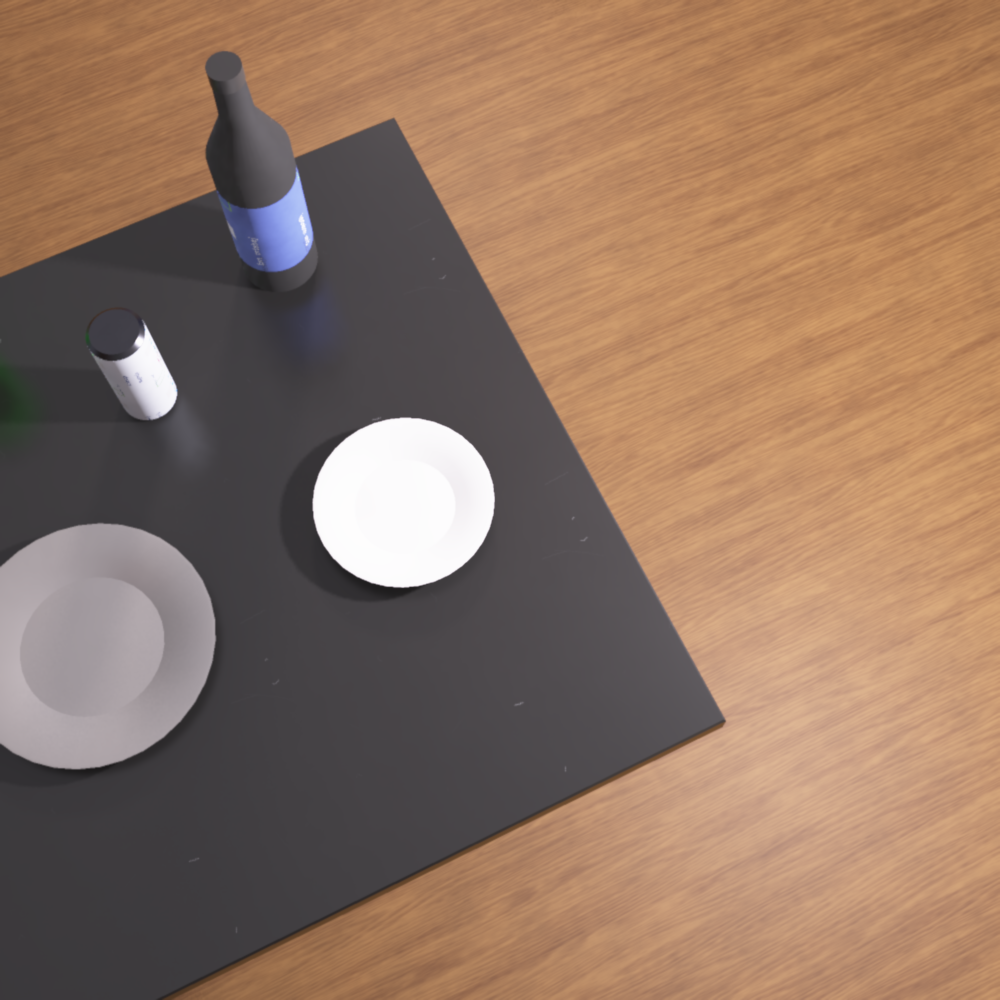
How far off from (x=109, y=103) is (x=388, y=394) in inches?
47.86

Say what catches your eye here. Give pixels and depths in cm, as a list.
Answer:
- bottle (257, 183): 125.5 cm

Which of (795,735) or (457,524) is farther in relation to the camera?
(795,735)

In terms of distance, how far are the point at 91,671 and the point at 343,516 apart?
0.265 m

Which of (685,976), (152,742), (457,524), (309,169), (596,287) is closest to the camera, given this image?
(152,742)

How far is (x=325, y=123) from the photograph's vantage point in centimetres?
231.7

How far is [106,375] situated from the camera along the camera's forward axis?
1297 mm

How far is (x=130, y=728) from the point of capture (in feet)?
4.126

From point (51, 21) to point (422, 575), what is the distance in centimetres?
155.6

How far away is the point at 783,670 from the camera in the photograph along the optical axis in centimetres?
198.0

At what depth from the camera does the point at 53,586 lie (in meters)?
1.312

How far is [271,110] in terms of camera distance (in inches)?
91.62

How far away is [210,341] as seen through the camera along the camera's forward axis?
140.9cm

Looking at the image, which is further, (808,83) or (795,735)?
(808,83)

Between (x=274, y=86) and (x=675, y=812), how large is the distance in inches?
52.10

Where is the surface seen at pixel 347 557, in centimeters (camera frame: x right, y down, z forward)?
(-13.9, 5.3, 130.8)

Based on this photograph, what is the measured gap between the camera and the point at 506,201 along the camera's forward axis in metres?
2.260

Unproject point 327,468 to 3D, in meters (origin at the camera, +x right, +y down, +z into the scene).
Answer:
(-0.161, -0.029, 1.338)
